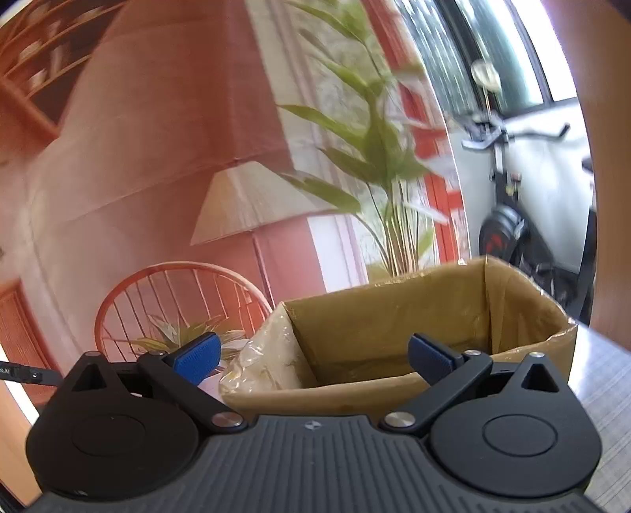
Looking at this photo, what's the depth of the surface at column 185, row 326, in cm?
51.8 cm
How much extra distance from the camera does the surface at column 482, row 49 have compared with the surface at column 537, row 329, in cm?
104.9 cm
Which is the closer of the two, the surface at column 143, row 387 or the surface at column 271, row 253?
the surface at column 143, row 387
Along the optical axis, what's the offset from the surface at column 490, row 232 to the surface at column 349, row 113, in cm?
-75.6 cm
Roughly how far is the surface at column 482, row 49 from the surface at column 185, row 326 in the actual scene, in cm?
208.7 cm
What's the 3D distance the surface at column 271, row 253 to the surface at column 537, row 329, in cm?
44.2 cm
